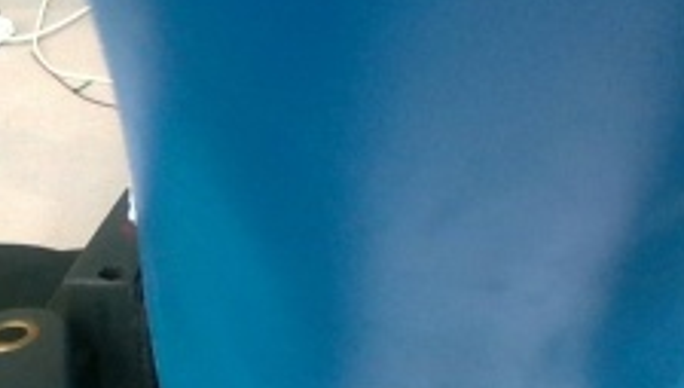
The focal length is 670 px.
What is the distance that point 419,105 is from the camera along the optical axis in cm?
4.2

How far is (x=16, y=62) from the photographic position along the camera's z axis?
1.909 metres

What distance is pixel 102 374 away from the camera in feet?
0.256

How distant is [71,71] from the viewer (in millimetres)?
1859

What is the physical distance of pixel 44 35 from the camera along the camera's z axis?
2.010 m

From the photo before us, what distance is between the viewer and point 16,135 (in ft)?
5.486

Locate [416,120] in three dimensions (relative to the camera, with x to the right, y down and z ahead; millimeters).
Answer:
(5, -5, 42)

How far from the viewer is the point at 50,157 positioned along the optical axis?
5.270ft

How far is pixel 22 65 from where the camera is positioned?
74.34 inches

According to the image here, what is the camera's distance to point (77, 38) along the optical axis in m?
1.971
